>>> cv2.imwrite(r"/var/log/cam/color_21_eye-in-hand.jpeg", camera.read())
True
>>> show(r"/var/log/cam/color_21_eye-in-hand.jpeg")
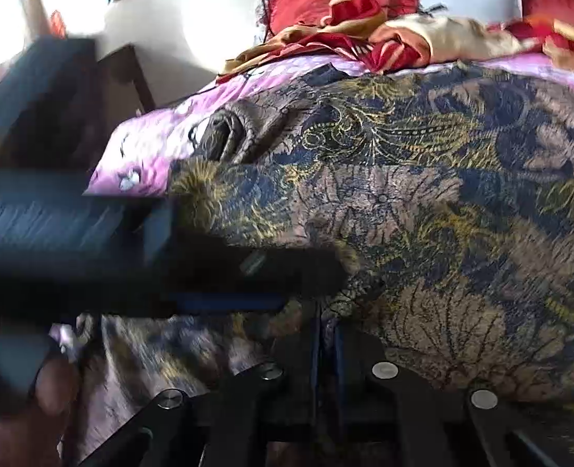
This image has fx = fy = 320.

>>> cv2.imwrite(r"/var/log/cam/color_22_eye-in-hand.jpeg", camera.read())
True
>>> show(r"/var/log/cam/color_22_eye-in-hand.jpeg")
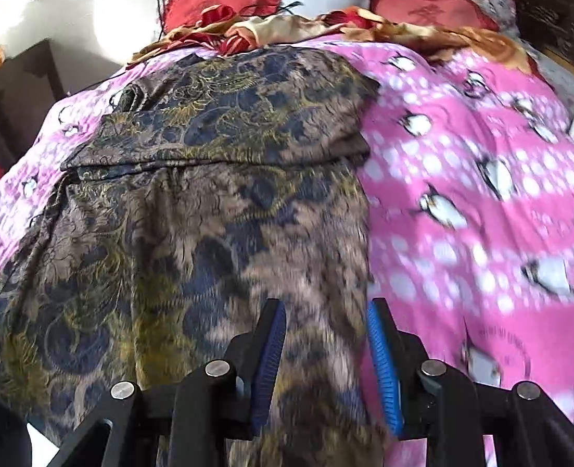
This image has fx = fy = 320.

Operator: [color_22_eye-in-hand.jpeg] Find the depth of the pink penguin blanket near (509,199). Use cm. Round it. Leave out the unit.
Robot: 27
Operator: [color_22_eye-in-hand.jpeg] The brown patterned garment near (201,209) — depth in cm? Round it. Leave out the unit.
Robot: 28
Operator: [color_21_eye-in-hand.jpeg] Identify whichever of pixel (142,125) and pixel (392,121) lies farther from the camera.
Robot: pixel (142,125)
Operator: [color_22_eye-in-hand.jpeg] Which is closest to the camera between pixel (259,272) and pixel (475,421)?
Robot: pixel (475,421)
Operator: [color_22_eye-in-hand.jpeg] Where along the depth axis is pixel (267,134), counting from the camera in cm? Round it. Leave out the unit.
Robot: 33
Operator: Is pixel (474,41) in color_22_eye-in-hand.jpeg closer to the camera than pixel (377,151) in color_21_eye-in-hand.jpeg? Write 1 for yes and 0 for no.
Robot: 0
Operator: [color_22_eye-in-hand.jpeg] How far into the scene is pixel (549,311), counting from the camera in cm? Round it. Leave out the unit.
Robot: 18
